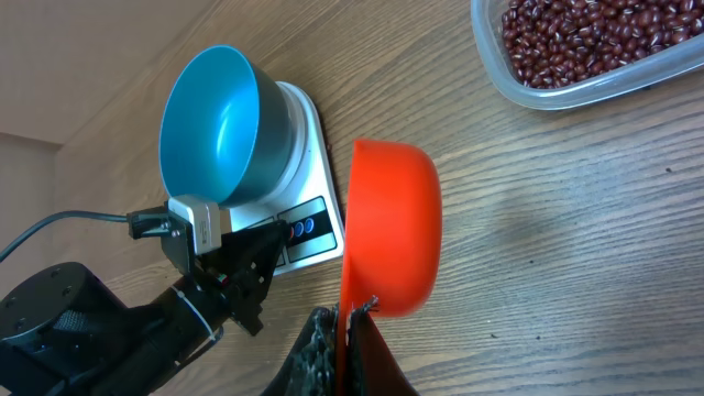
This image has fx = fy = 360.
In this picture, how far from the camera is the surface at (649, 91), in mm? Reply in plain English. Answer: Looking through the camera, the surface at (649, 91) is about 236 millimeters away.
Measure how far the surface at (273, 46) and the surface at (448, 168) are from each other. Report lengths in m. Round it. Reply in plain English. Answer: Straight-line distance, the surface at (273, 46) to the surface at (448, 168): 0.29 meters.
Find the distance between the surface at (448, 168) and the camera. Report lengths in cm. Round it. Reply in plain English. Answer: From the lens, the surface at (448, 168) is about 31 centimeters away.
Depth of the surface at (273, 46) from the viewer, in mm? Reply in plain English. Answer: The estimated depth of the surface at (273, 46) from the camera is 460 millimeters.
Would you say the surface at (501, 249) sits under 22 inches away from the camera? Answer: yes
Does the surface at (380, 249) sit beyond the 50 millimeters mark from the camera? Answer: yes
